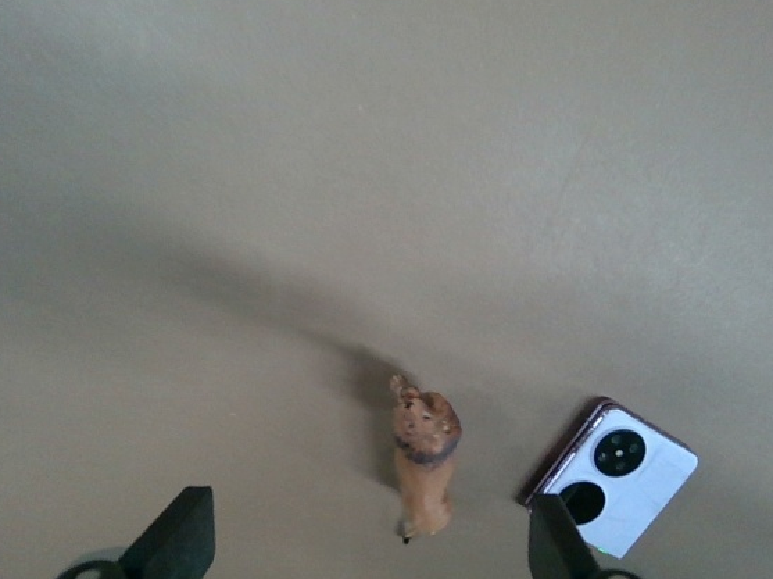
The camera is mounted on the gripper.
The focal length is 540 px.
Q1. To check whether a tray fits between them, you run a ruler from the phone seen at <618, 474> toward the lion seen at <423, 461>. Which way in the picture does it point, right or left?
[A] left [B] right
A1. [A] left

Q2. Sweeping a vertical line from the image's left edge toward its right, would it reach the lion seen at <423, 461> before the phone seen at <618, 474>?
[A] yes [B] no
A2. [A] yes

